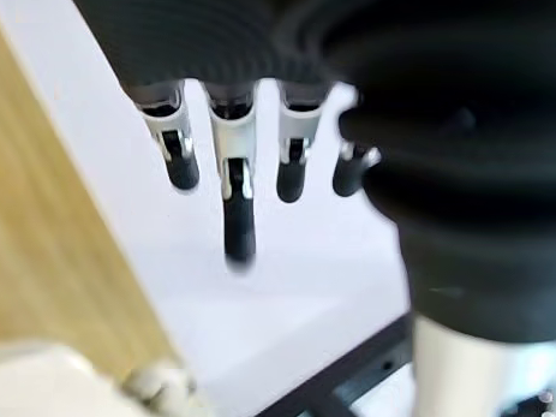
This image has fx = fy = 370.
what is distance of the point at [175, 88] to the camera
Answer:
4.1 inches
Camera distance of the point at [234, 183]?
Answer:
6.3 inches
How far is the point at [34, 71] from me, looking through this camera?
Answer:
8.0 inches
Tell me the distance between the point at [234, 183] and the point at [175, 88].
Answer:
2.4 inches
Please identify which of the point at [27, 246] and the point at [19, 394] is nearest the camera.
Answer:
The point at [19, 394]
